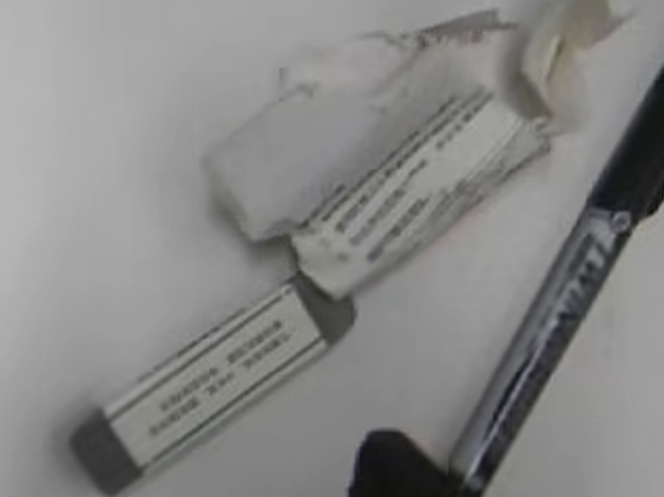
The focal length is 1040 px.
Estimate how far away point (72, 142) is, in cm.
20.8
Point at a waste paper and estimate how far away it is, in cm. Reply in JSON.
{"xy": [390, 149], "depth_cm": 19.3}
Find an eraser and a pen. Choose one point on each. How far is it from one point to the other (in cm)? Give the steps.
Eraser: at (210, 385), depth ≈ 20.3 cm
Pen: at (591, 254), depth ≈ 21.9 cm
Gap in the image plane ≈ 8.5 cm
Depth gap = 21.9 - 20.3 = 1.6 cm
Total distance = √(gap in the image plane² + depth gap²) = √(8.5² + 1.6²) = 8.6 cm
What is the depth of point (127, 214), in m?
0.21
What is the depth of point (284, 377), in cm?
20.8
